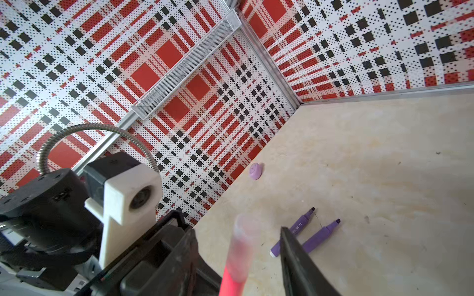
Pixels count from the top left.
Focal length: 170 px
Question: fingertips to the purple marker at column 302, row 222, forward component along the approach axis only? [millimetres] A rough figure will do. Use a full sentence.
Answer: Ignoring sideways offset, the purple marker at column 302, row 222 is ahead of the fingertips along the approach axis by 172 millimetres.

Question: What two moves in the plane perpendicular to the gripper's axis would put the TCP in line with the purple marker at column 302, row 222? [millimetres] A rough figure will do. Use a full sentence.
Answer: To line the gripper up with the purple marker at column 302, row 222 in its own frame, it should move 125 millimetres to the right and 189 millimetres down.

